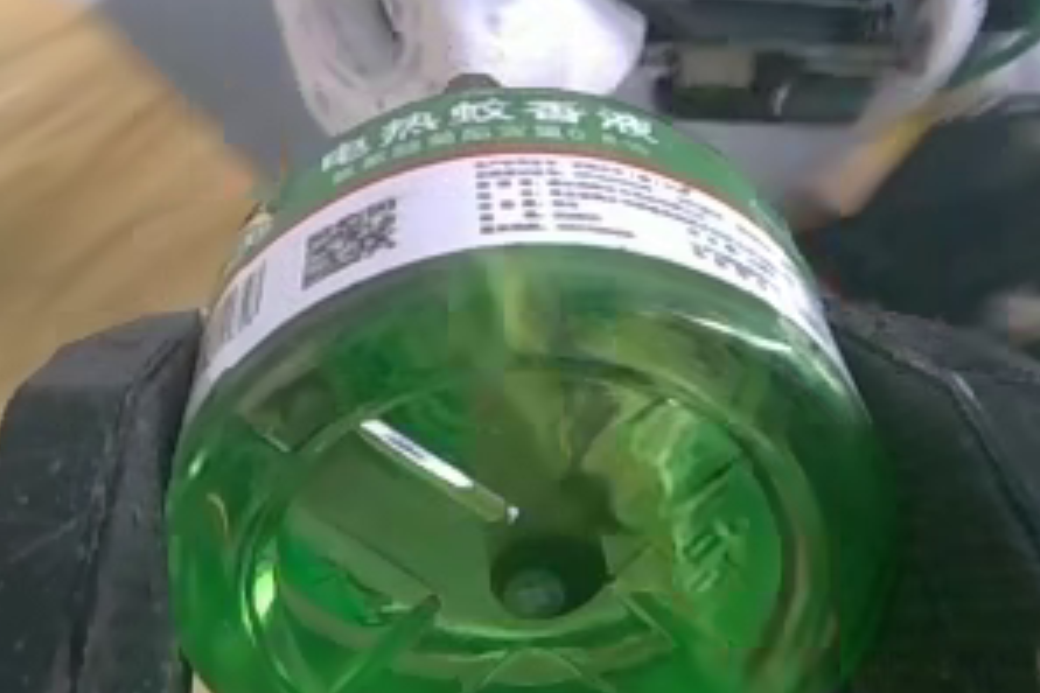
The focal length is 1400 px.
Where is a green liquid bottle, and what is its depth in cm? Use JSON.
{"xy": [527, 502], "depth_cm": 8.1}
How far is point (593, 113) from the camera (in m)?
0.093
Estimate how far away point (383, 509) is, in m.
0.081
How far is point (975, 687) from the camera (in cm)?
7.0
